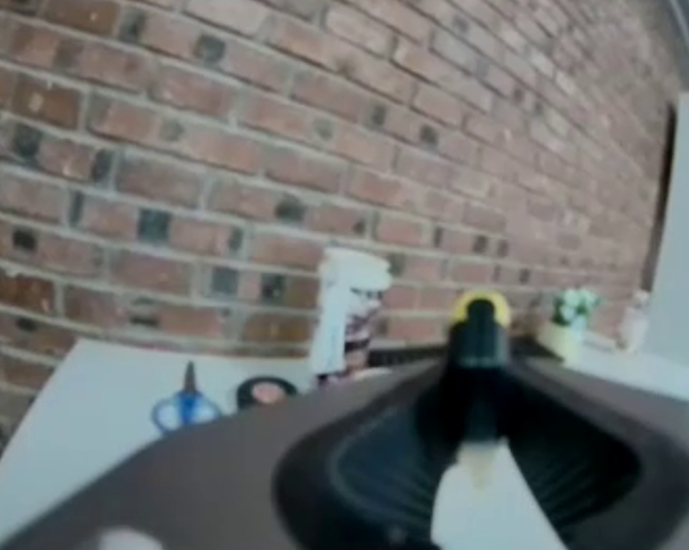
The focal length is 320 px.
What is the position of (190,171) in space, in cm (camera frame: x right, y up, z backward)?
(-20.3, 12.2, -40.8)

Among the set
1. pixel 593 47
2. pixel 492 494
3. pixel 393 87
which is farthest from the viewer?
pixel 593 47

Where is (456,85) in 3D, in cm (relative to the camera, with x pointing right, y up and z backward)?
(18.1, 34.1, -47.7)

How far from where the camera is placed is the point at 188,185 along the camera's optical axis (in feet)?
1.356

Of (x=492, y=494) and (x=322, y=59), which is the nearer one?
(x=492, y=494)

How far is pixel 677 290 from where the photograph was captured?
0.838 m

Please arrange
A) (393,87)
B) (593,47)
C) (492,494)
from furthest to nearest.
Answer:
1. (593,47)
2. (393,87)
3. (492,494)

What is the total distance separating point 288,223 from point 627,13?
131.6cm

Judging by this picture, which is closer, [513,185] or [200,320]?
[200,320]

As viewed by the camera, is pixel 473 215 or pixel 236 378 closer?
pixel 236 378

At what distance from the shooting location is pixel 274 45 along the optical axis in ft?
1.255

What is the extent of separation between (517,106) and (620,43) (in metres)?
0.664

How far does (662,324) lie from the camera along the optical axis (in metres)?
0.900

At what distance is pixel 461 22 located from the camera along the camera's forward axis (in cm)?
43.8

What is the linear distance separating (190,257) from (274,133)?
0.642ft

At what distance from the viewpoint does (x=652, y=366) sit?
52.6 centimetres

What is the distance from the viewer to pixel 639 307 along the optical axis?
573 millimetres

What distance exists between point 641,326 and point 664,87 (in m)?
1.228

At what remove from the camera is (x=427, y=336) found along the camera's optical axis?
61.0 centimetres

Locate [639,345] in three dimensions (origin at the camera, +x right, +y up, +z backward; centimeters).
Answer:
(71.3, -22.7, -58.0)

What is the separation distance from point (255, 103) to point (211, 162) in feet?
0.311

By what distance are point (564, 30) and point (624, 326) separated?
81.5 centimetres

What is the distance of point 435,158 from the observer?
510 millimetres
